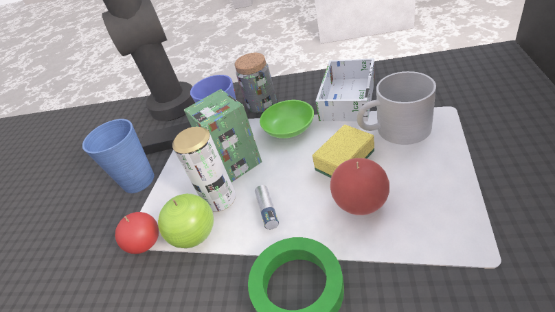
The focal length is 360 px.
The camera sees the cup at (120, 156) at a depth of 56.6 centimetres.
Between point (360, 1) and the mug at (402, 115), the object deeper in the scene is point (360, 1).
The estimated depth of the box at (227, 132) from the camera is 54.0 centimetres.
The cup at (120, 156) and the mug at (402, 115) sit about 44.1 centimetres from each other.
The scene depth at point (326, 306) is 39.5 centimetres.
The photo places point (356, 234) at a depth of 47.8 centimetres.
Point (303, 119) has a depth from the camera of 66.9 centimetres.
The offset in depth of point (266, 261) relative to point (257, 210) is -9.2 centimetres.
